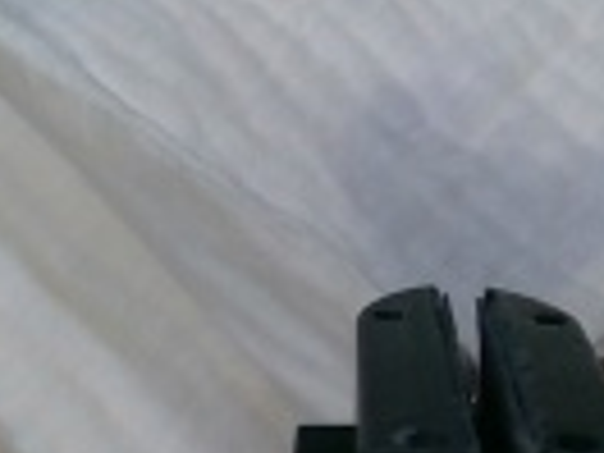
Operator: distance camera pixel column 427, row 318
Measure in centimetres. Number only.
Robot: 9.5
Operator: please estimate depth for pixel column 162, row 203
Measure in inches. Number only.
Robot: 6.8
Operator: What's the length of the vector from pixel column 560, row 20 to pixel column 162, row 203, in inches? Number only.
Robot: 3.2
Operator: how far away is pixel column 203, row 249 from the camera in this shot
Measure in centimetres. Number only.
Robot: 16.7
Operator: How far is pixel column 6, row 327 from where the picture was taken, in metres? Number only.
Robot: 0.165
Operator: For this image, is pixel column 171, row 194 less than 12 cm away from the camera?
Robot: No.
